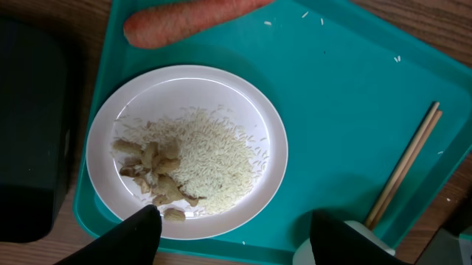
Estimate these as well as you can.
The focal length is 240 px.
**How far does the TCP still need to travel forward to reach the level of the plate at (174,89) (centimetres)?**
13.8 centimetres

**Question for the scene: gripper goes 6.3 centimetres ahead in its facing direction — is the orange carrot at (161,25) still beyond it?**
yes

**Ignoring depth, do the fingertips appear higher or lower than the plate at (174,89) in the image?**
lower

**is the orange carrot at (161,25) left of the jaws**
yes

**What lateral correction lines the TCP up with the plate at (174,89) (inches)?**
2.2 inches left

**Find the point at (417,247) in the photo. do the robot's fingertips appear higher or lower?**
higher

